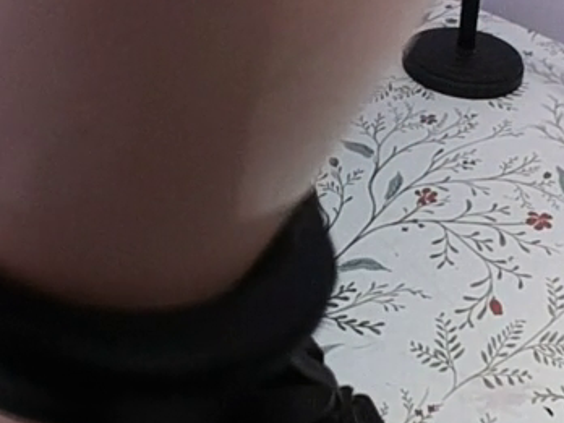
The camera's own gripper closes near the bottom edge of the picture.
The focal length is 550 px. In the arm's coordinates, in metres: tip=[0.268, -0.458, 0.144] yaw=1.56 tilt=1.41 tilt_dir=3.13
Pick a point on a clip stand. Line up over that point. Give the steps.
Clip stand: at (469, 64)
Going straight down, the gripper lands at: (269, 421)
Error right in the image ~ 0.173 m
Error up in the image ~ 0.365 m
Image right, in the arm's axes = (cos(yaw), sin(yaw)) = (cos(1.56), sin(1.56)) = (0.011, 1.000)
Image up, in the arm's axes = (-sin(yaw), cos(yaw)) = (-1.000, 0.011)
Move = error right * image right + error up * image up = 0.173 * (0.011, 1.000) + 0.365 * (-1.000, 0.011) = (-0.363, 0.177) m
New position = tip + move = (0.268, -0.458) + (-0.363, 0.177) = (-0.095, -0.281) m
Distance to move = sqrt((-0.363)**2 + 0.177**2) = 0.404 m
Already lined up (within 0.02 m)? 0.404 >= 0.02, so no
